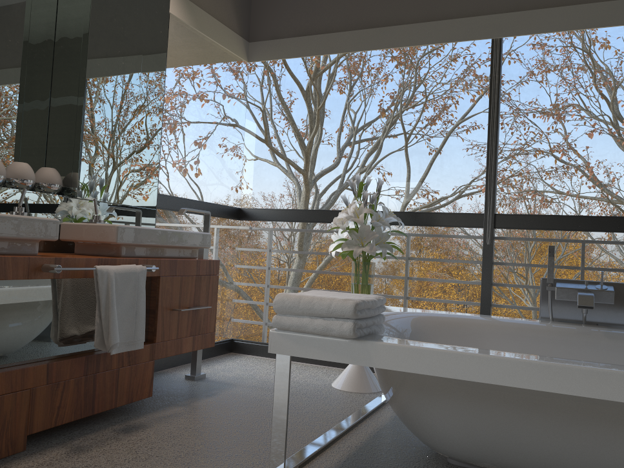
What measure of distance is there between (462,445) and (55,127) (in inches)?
95.2

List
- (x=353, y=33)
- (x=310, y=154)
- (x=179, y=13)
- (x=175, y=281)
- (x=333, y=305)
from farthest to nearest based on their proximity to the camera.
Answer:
(x=310, y=154) → (x=353, y=33) → (x=179, y=13) → (x=175, y=281) → (x=333, y=305)

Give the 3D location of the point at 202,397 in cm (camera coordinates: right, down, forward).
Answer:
(-56, 84, 297)

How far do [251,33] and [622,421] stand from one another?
11.8 feet

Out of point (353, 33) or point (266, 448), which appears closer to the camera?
point (266, 448)

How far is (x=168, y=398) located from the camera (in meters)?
2.91

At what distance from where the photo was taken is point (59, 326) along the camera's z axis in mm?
2264

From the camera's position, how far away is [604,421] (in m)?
1.78

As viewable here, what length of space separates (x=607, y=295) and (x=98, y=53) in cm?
279

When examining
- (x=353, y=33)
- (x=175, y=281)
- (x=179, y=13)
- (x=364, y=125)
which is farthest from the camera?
(x=364, y=125)

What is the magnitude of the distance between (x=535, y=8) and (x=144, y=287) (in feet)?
9.27

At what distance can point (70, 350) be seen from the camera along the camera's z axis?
2.32 m

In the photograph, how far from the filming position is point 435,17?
3.74 metres

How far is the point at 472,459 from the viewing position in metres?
2.09

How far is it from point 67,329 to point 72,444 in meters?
0.44

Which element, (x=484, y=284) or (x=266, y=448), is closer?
(x=266, y=448)

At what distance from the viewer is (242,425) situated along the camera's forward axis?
8.34 feet

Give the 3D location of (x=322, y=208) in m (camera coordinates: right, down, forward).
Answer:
(0.33, -0.83, 18.34)

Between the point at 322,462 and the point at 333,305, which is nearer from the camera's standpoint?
the point at 333,305

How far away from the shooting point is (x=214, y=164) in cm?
636

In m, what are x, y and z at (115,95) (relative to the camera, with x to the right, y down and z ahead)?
(-1.05, -0.74, 3.04)

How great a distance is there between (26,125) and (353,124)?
17.1 metres

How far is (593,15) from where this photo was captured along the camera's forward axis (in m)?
3.35
